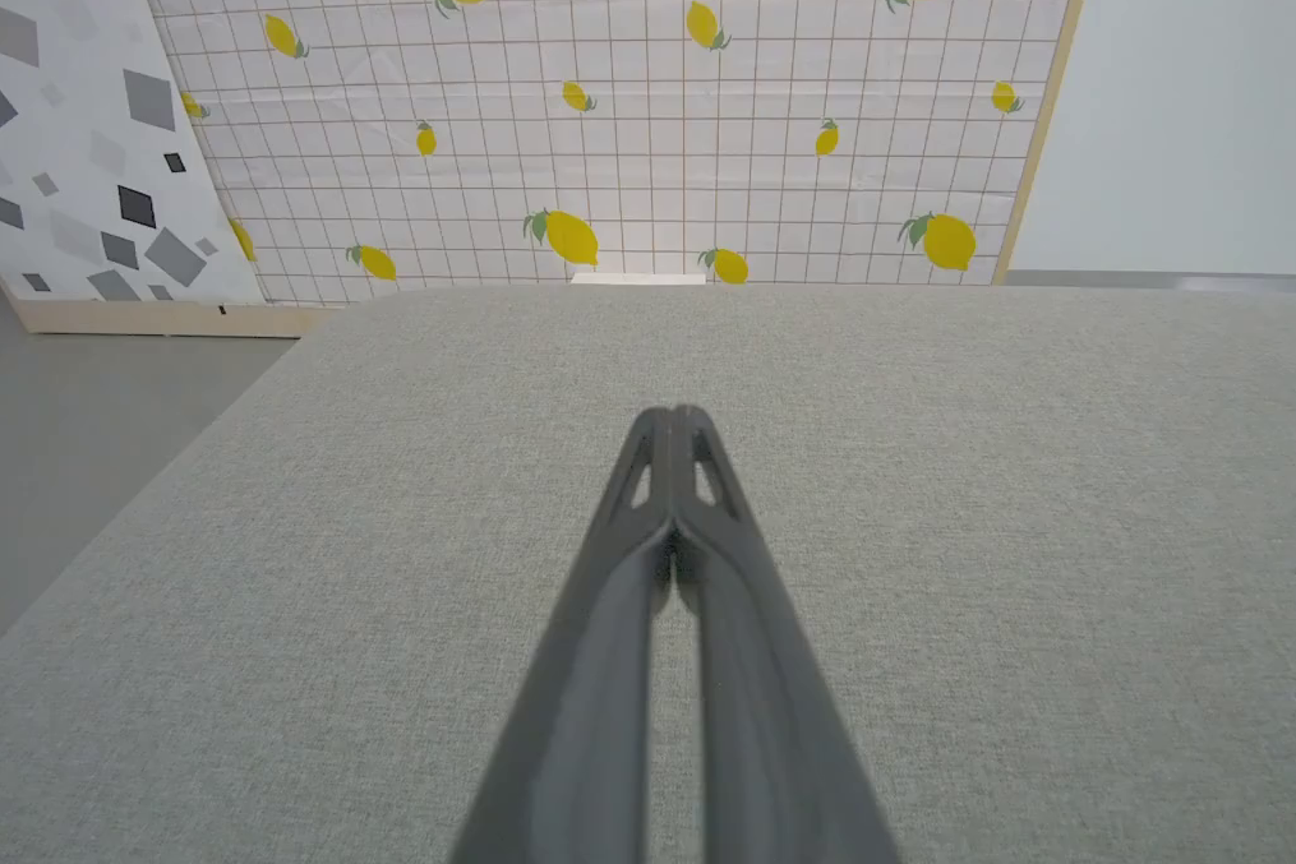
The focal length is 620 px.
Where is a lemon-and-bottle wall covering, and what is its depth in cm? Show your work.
Location: (506, 115)
Endpoints: (195, 125), (1034, 125)
Apparent span = 1034 − 195 = 839 px
Actual span ≈ 123.6 cm
Distance = focal length × actual span / apparent span = 620 × 123.6 / 839 = 91.3 cm
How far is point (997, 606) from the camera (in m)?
0.235
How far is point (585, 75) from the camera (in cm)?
86.2
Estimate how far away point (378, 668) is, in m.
0.235
